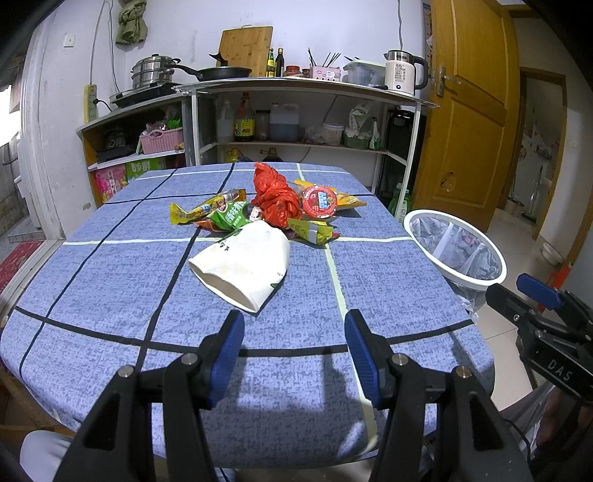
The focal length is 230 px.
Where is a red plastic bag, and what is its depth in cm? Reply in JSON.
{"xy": [278, 203], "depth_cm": 26.4}
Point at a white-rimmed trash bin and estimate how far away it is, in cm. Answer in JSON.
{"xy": [464, 255], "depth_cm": 42.5}
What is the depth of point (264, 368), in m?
0.146
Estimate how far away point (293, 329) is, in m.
0.176
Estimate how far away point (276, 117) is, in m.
1.054
